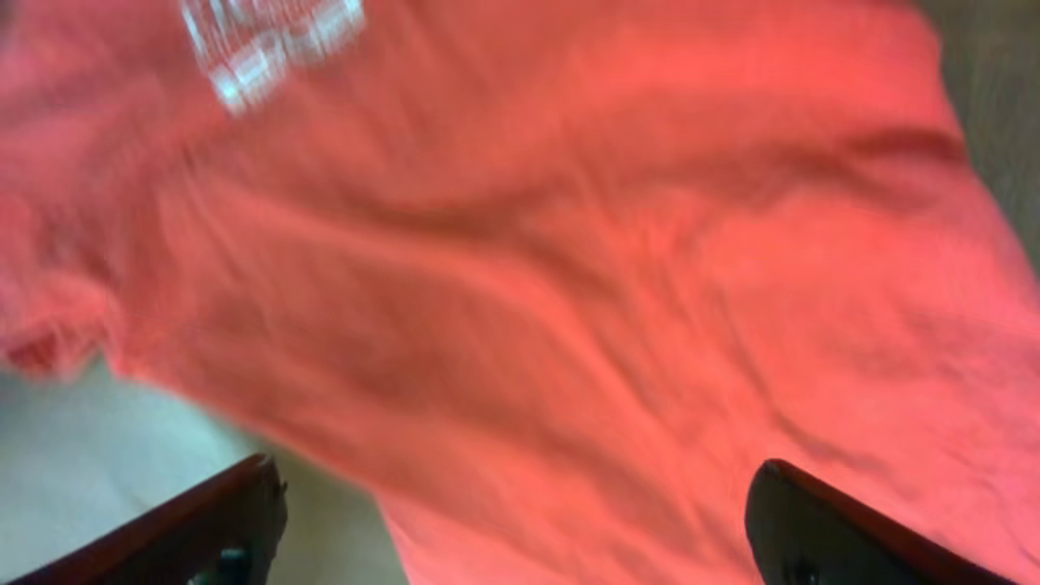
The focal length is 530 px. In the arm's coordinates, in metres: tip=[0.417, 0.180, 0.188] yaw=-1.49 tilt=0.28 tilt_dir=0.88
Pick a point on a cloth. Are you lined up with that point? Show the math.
Cloth: at (572, 252)
Spot straight below the gripper: (592, 272)
Offset right in the picture ~ -0.010 m
Offset up in the picture ~ 0.010 m
Picture right, in the arm's axes = (cos(yaw), sin(yaw)) = (cos(-1.49), sin(-1.49)) = (0.081, -0.997)
Picture up, in the arm's axes = (-sin(yaw), cos(yaw)) = (0.997, 0.081)
Move = offset right * picture right + offset up * picture up = -0.010 * (0.081, -0.997) + 0.010 * (0.997, 0.081) = (0.009, 0.011) m
Target = tip + move = (0.417, 0.180) + (0.009, 0.011) = (0.426, 0.191) m
Length of the move = sqrt(0.009**2 + 0.011**2) = 0.014 m
Lined up (within 0.02 m)? 0.014 < 0.02, so yes
